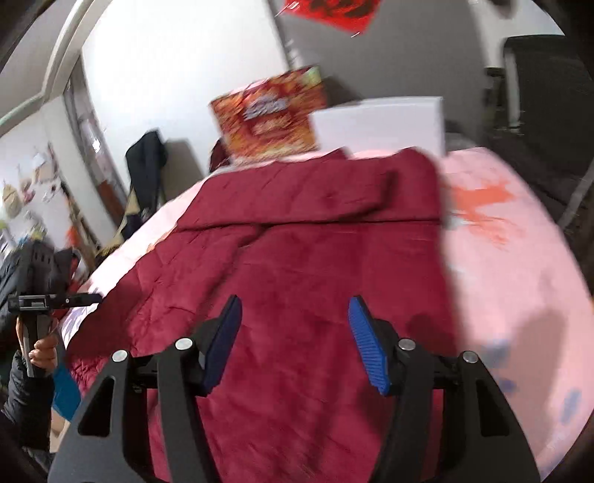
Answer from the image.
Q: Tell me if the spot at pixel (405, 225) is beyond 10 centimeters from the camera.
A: yes
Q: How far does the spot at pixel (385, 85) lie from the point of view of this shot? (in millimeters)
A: roughly 641 millimeters
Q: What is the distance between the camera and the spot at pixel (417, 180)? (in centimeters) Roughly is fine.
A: roughly 28 centimeters
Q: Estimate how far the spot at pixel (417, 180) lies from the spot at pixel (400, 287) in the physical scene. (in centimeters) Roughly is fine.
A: roughly 18 centimeters
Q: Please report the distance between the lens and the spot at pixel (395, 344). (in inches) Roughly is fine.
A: roughly 3 inches
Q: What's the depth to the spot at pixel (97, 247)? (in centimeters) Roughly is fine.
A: roughly 201 centimeters
